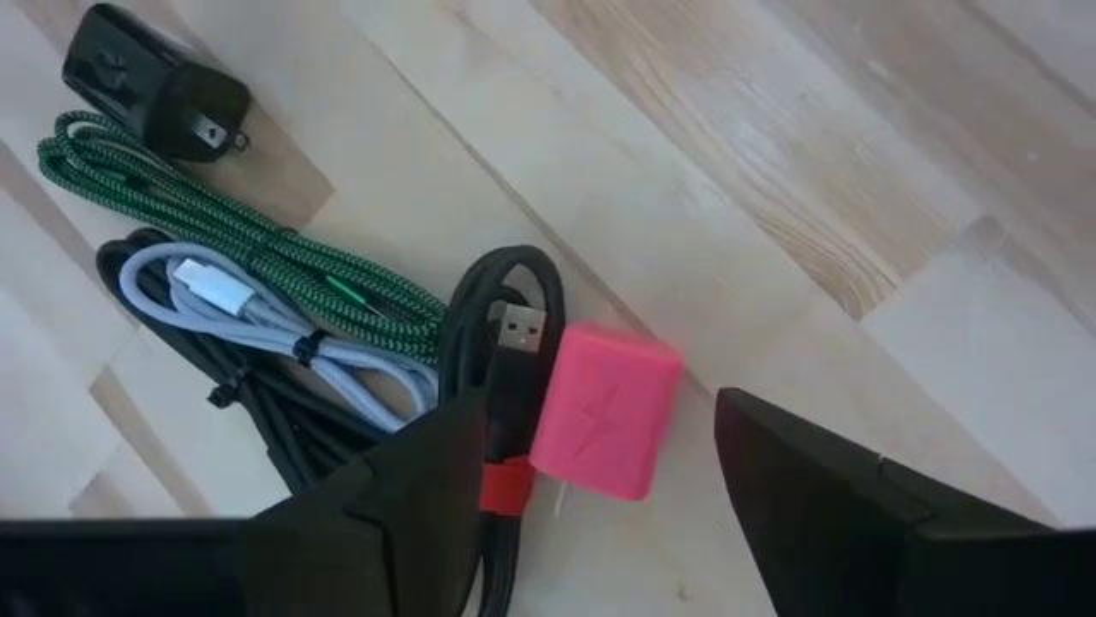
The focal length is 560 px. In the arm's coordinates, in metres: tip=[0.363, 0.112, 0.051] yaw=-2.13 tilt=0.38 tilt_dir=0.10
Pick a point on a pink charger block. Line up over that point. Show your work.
Pink charger block: at (619, 367)
Going straight down, the gripper lands at: (622, 378)
Error right in the image ≈ -0.001 m
Error up in the image ≈ 0.003 m
Image right, in the arm's axes = (cos(yaw), sin(yaw)) = (cos(-2.13), sin(-2.13)) = (-0.531, -0.848)
Image up, in the arm's axes = (-sin(yaw), cos(yaw)) = (0.848, -0.531)
Move = error right * image right + error up * image up = -0.001 * (-0.531, -0.848) + 0.003 * (0.848, -0.531) = (0.003, -0.001) m
Goal = tip + move = (0.363, 0.112) + (0.003, -0.001) = (0.366, 0.111) m
Distance to move = sqrt(0.003^2 + (-0.001)^2) = 0.003 m
Already lined up (within 0.02 m)? 0.003 < 0.02, so yes
